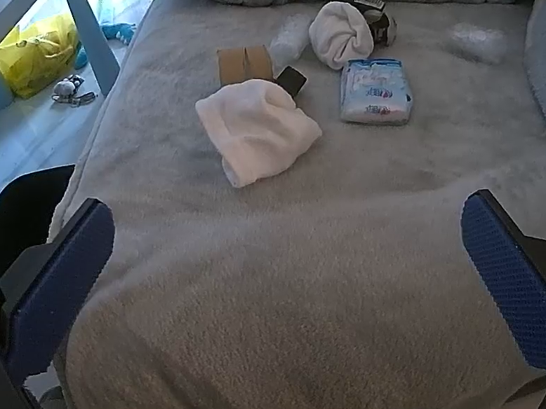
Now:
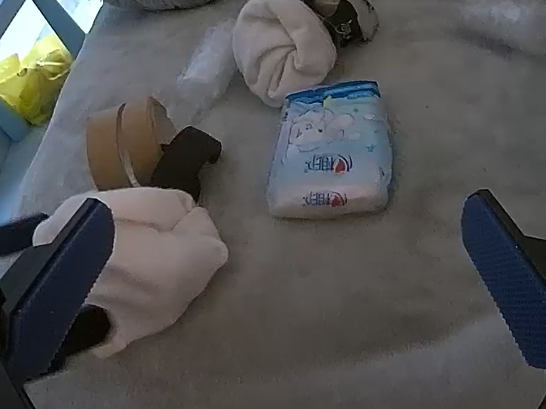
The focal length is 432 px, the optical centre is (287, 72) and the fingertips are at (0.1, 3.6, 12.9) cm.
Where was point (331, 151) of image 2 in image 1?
[380, 87]
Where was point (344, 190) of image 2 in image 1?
[389, 106]
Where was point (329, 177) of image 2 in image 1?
[380, 99]
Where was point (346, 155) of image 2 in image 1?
[389, 90]
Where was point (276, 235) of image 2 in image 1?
[344, 131]
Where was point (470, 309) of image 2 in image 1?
[455, 174]
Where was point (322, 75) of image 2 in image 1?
[367, 55]
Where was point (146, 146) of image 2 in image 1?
[265, 72]
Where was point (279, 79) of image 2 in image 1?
[342, 52]
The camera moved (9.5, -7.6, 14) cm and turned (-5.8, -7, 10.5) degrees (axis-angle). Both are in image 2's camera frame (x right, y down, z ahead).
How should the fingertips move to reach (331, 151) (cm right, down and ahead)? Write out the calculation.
Same point in image 1: (380, 87)
Lens distortion: small
With the camera's turn undone = (380, 87) rotated by (5.8, 7, -10.5) degrees = (434, 20)
Disparity in y = 20 − 151 = -131 px
Pixels from centre = 20 − 72 = -52 px
Depth = (focal length × move down − pixels from centre × move ahead) ÷ disparity = (432 × (-7.6) − (-52) × 14) ÷ (-131) = (-3283.2 − (-728)) ÷ (-131) = -2555.2 ÷ (-131) = 19.5 cm
Right of the camera = (x − centre x) × depth ÷ focal length = (331 − 287) × 19.5 ÷ 432 = 2.0 cm
Down from the camera = (y − centre y) × depth ÷ focal length = (151 − 72) × 19.5 ÷ 432 = 3.6 cm
From the fingertips = (right, down, depth) − fingertips = (2.0, 3.6, 19.5) − (0.1, 3.6, 12.9) = (1.9, 0.0, 6.6) cm
Would closing now pinch that exact spot? no
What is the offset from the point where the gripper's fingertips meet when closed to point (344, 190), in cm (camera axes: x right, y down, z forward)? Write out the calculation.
Same point in image 1: (389, 106)
Lens distortion: small
With the camera's turn undone = (389, 106) rotated by (5.8, 7, -10.5) degrees = (447, 38)
Disparity in y = 38 − 190 = -152 px
Pixels from centre = 38 − 72 = -34 px
Depth = (focal length × move down − pixels from centre × move ahead) ÷ disparity = (432 × (-7.6) − (-34) × 14) ÷ (-152) = (-3283.2 − (-476)) ÷ (-152) = -2807.2 ÷ (-152) = 18.5 cm
Right of the camera ≈ 2.5 cm
Down from the camera ≈ 5.2 cm
From the fingertips = (right, down, depth) − fingertips = (2.5, 5.2, 18.5) − (0.1, 3.6, 12.9) = (2.4, 1.6, 5.6) cm
Would closing now pinch that exact spot? no
